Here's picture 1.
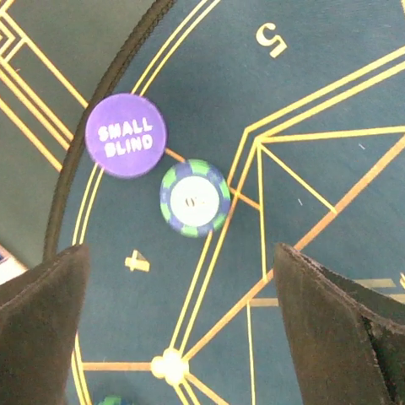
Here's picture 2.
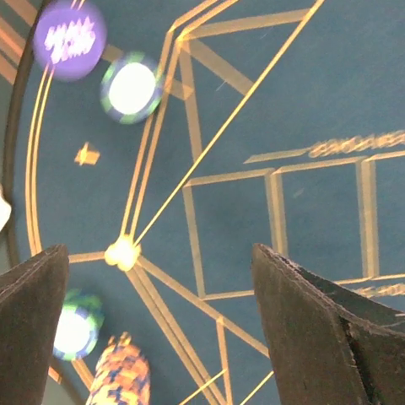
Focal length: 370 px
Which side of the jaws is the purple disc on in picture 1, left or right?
Left
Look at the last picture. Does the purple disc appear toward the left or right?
Left
